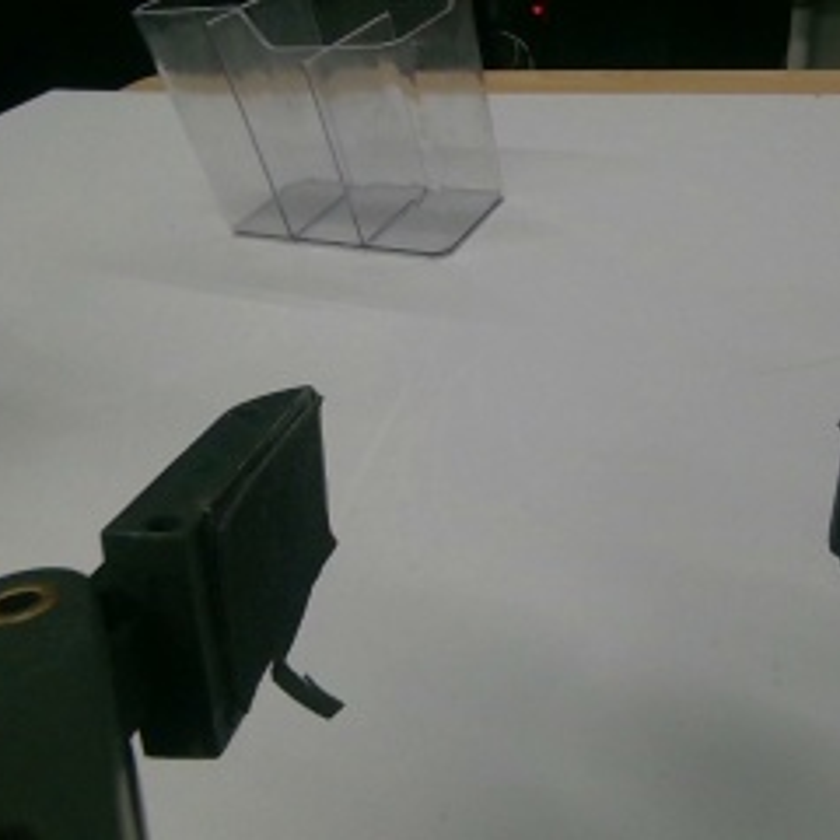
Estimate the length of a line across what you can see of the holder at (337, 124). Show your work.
Actual size ≈ 13.4 cm
Opposite edges: (187, 127), (491, 127)
Size in the image = 491 - 187 = 304 px
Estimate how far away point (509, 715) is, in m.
0.166
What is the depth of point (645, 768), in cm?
15.3
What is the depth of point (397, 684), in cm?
17.6
